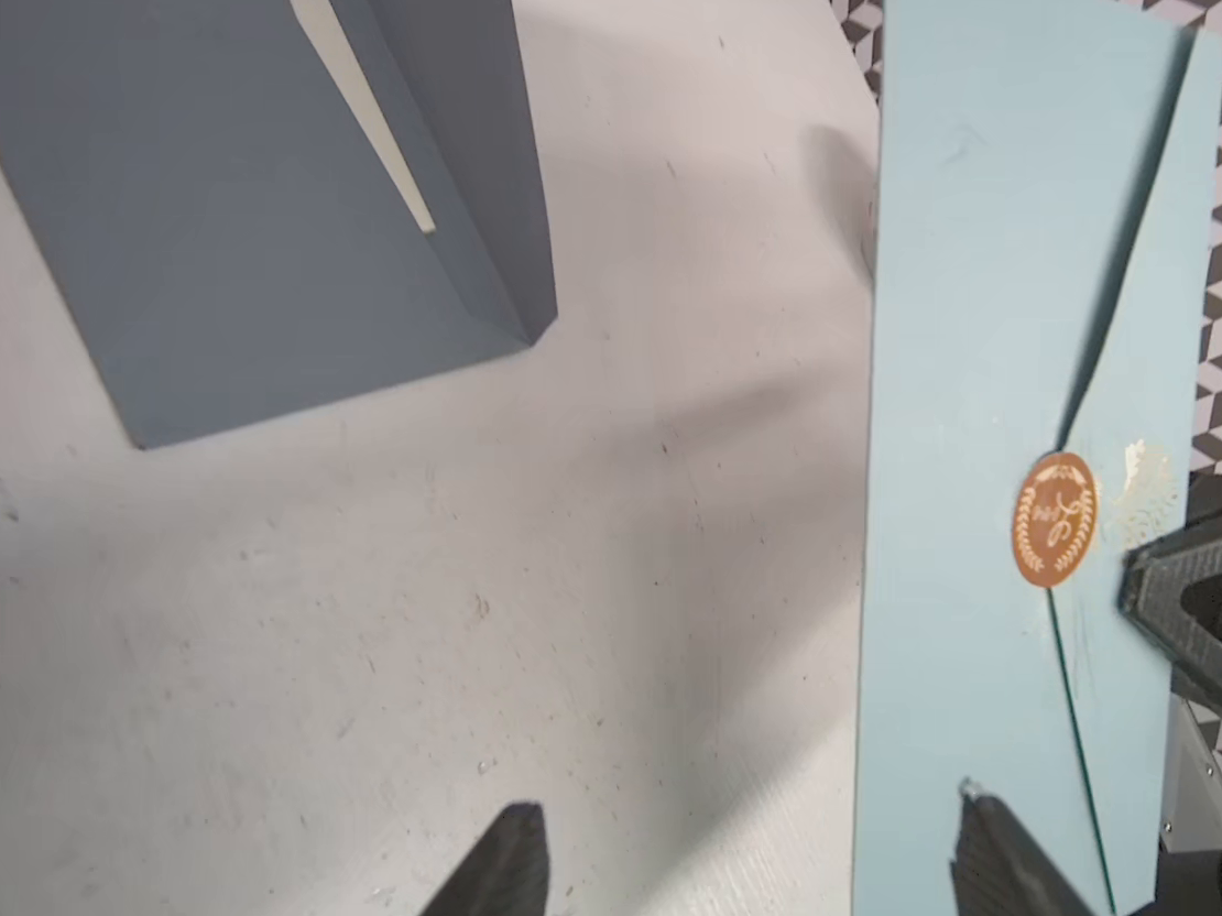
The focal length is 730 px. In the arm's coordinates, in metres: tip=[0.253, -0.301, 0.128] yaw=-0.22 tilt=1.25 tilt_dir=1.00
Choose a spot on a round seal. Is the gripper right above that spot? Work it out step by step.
Round seal: at (1056, 520)
Spot straight below the gripper: (339, 880)
Gap right in the image ≈ 0.088 m
Gap up in the image ≈ 0.065 m
Image right, in the arm's axes = (cos(yaw), sin(yaw)) = (cos(-0.22), sin(-0.22)) = (0.976, -0.218)
Image up, in the arm's axes = (-sin(yaw), cos(yaw)) = (0.218, 0.976)
Move = gap right × image right + gap up × image up = 0.088 × (0.976, -0.218) + 0.065 × (0.218, 0.976) = (0.100, 0.044) m
Goal = tip + move = (0.253, -0.301) + (0.100, 0.044) = (0.353, -0.257) m
Length of the move = √(0.100² + 0.044²) = 0.109 m
Lined up (within 0.02 m)? 0.109 ≥ 0.02, so no
